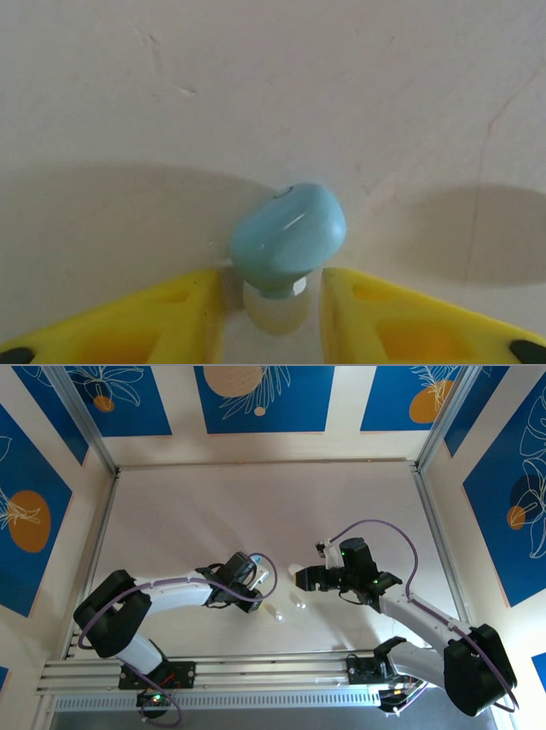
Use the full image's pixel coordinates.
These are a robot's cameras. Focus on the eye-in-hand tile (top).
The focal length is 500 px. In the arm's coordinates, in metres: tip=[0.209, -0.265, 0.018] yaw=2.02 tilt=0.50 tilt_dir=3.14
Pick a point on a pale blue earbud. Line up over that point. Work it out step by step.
Pale blue earbud: at (289, 233)
Where the gripper would land: (270, 294)
Error right in the picture ≈ 0.002 m
Error up in the picture ≈ 0.013 m
Picture right, in the arm's axes = (cos(yaw), sin(yaw)) = (cos(2.02), sin(2.02)) = (-0.434, 0.901)
Picture up, in the arm's axes = (-sin(yaw), cos(yaw)) = (-0.901, -0.434)
Move = error right × picture right + error up × picture up = 0.002 × (-0.434, 0.901) + 0.013 × (-0.901, -0.434) = (-0.013, -0.004) m
New position = tip + move = (0.209, -0.265) + (-0.013, -0.004) = (0.196, -0.269) m
Length of the move = √((-0.013)² + (-0.004)²) = 0.014 m
Lined up before the move (within 0.02 m)? 0.014 < 0.02, so yes
